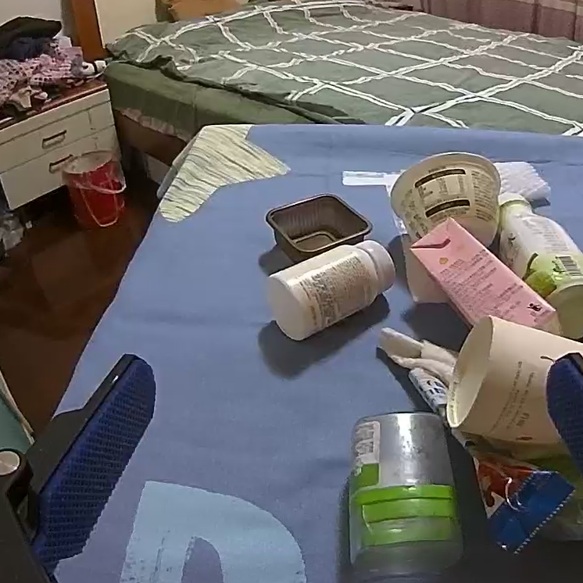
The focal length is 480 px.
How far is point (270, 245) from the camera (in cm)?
41.2
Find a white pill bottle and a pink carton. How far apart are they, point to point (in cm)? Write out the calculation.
White pill bottle: pixel (328, 289), depth ≈ 30.7 cm
Pink carton: pixel (477, 280), depth ≈ 28.6 cm
Difference in the image plane ≈ 9.1 cm
Depth difference = 30.7 − 28.6 = 2.1 cm
Total distance = √(difference in the image plane² + depth difference²) = √(9.1² + 2.1²) = 9.3 cm
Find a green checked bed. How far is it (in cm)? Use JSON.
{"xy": [388, 66], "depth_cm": 162.6}
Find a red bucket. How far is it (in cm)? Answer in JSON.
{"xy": [95, 187], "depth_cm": 171.7}
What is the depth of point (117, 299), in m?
0.351
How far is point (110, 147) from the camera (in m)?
1.897
